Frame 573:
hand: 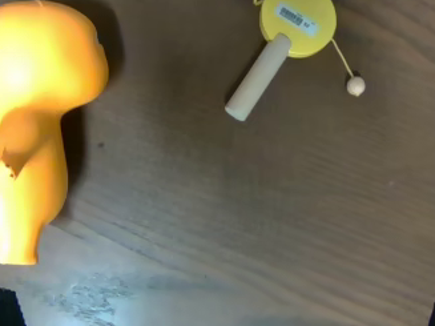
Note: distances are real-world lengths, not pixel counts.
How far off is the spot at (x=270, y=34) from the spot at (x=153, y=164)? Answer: 11.1 cm.
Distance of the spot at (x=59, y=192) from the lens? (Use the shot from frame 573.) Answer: 23.1 cm.
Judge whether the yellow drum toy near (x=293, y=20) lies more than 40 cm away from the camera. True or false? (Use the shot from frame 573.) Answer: False.
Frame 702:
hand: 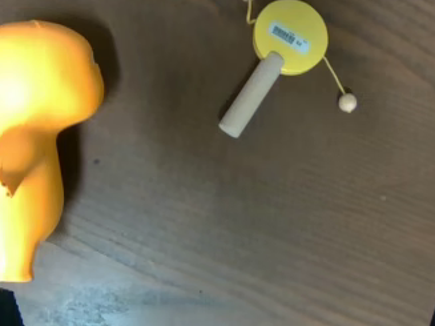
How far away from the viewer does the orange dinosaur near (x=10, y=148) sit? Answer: 20.4 cm.
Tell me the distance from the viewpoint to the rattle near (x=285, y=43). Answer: 28.0 cm.
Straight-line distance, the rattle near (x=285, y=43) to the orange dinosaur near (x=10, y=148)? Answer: 17.6 cm.
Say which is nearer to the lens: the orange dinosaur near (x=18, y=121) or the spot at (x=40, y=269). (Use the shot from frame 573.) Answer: The orange dinosaur near (x=18, y=121).
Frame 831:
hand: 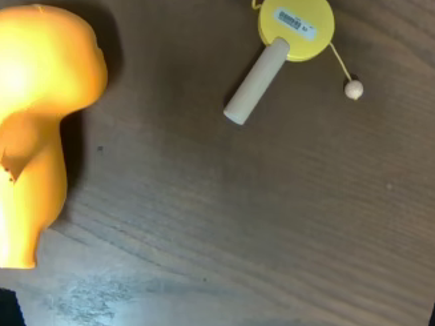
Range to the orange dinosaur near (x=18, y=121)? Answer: 20.8 cm.
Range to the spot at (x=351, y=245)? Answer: 28.8 cm.
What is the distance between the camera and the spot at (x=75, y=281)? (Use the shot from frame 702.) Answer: 27.2 cm.
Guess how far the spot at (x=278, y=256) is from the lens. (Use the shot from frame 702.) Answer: 28.5 cm.
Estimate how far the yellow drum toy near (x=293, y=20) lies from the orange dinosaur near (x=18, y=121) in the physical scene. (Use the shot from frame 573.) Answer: 17.4 cm.
